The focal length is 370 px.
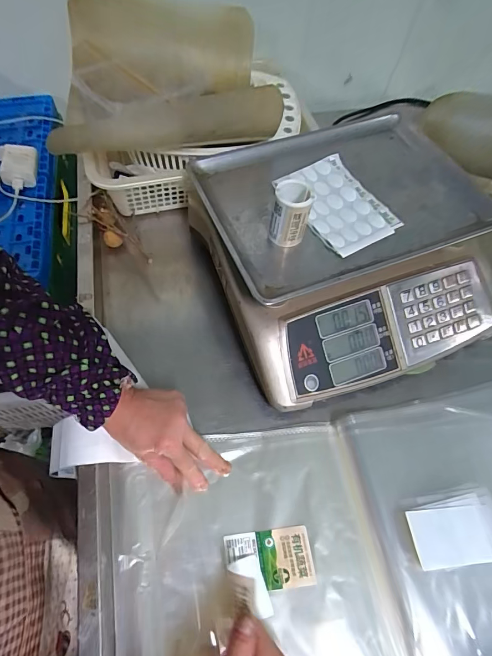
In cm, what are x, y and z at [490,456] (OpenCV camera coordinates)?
(28.6, 15.4, 44.8)

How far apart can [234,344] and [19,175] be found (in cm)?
40.2

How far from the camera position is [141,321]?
0.521 metres

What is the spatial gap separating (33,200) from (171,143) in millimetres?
214

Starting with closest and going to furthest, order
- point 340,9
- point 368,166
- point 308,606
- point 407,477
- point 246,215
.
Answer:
point 308,606 < point 407,477 < point 246,215 < point 368,166 < point 340,9

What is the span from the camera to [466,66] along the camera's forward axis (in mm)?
846

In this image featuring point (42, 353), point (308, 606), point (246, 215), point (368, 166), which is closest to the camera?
point (42, 353)

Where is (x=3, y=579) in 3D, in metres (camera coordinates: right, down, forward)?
(-0.204, 0.211, 0.279)

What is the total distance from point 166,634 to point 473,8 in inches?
43.09

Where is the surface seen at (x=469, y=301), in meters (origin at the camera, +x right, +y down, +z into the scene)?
(0.287, -0.031, 0.508)

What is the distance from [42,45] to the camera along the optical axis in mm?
690

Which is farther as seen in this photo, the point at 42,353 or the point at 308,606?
the point at 308,606

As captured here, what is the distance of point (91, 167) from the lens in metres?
0.514

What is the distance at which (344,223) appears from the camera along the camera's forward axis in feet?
1.589

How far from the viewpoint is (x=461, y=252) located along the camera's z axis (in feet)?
1.723

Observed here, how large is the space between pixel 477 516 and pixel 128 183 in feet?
1.933

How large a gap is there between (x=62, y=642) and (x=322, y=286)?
1.616 feet

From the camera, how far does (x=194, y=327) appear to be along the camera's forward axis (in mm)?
522

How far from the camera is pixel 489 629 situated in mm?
359

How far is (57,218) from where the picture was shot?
58.1 cm

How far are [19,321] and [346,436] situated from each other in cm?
36.1

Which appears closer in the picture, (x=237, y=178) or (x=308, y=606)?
(x=308, y=606)

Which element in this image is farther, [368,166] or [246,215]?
[368,166]
